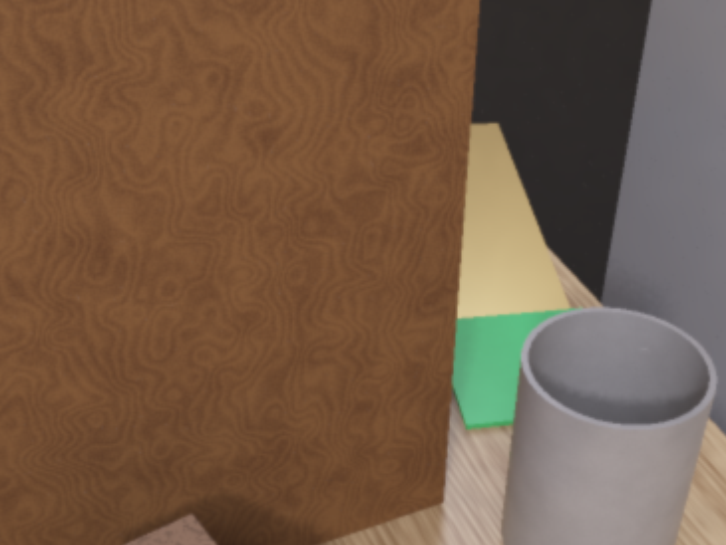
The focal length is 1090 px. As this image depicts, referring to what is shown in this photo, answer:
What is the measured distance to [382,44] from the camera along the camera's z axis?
393 millimetres

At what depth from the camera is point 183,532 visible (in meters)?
0.414

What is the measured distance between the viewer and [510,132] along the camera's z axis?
286.2 centimetres

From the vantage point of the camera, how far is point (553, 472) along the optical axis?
1.511 feet

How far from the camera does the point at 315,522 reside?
51.2 cm

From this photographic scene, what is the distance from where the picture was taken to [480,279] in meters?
0.712

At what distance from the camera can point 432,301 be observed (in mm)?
469

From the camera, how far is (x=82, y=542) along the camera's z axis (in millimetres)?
459

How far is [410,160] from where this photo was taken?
425 millimetres
